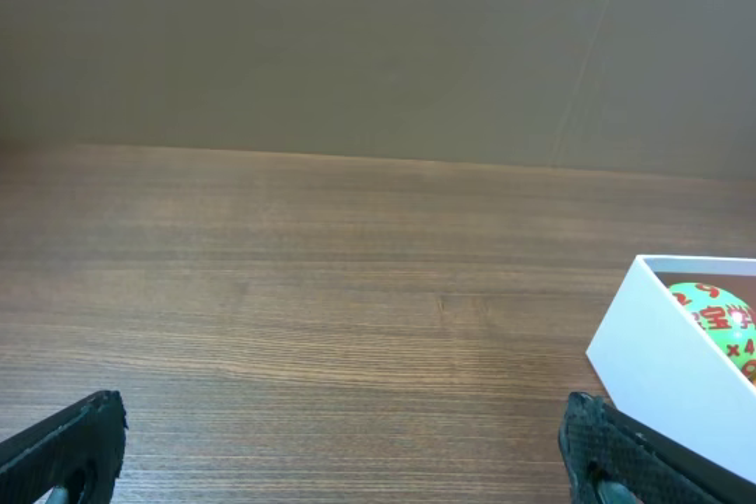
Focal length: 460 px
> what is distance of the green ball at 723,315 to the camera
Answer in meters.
0.256
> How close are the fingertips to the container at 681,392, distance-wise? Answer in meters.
0.237
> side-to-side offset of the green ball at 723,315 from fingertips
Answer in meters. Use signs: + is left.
-0.215
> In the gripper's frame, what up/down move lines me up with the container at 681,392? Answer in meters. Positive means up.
-0.102
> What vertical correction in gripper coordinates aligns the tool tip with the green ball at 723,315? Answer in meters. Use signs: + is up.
-0.072
